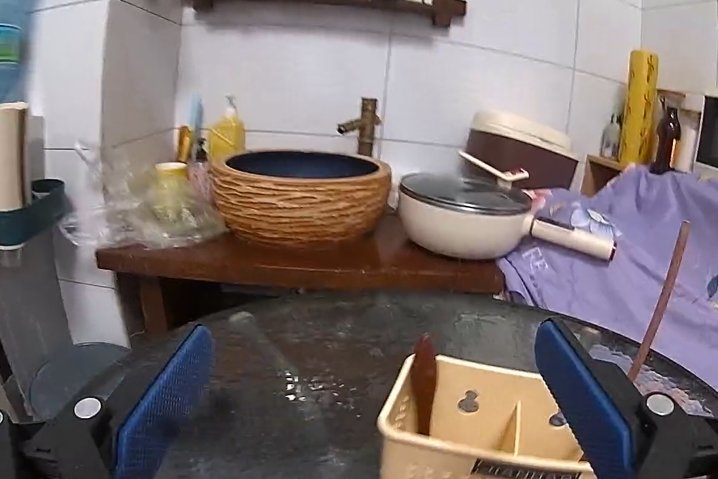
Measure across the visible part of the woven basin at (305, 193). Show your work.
Physical span ≈ 35.1 cm
Edges: (211, 192), (386, 205)
Span in the image = sqrt((386 - 211)^2 + (205 - 192)^2) = 175 px
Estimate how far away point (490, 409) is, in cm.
22.1
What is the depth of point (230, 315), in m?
0.522
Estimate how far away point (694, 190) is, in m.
0.757
